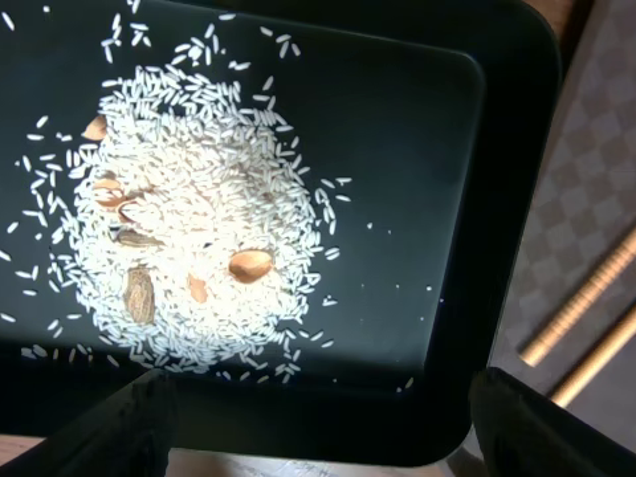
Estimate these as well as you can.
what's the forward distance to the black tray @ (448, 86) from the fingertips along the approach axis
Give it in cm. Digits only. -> 12.6
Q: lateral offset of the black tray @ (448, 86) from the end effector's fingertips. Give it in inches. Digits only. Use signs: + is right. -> 2.2
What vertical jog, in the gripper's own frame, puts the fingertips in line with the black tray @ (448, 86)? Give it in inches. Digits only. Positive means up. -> 2.0
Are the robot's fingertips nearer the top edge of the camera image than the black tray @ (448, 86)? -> no
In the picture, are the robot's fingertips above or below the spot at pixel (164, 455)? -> above
